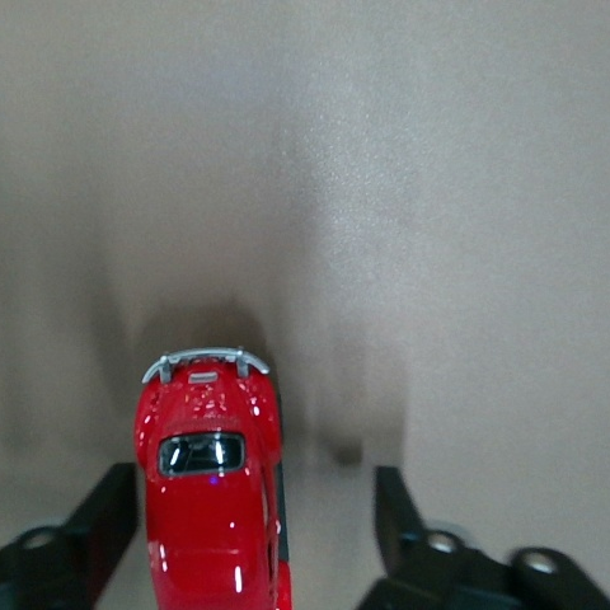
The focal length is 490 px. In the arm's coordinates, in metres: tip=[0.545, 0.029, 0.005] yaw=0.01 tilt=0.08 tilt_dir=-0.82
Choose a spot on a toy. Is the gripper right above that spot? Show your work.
Toy: pixel (211, 489)
Where the gripper would land: (260, 486)
Error right in the picture ≈ -0.012 m
Error up in the picture ≈ 0.017 m
Picture right, in the arm's axes = (cos(yaw), sin(yaw)) = (cos(0.01), sin(0.01)) = (1.000, 0.010)
Picture up, in the arm's axes = (-sin(yaw), cos(yaw)) = (-0.010, 1.000)
Move = error right × picture right + error up × picture up = -0.012 × (1.000, 0.010) + 0.017 × (-0.010, 1.000) = (-0.012, 0.017) m
New position = tip + move = (0.545, 0.029) + (-0.012, 0.017) = (0.533, 0.046) m
Distance to move = √((-0.012)² + 0.017²) = 0.021 m
Lined up (within 0.02 m)? 0.021 ≥ 0.02, so no
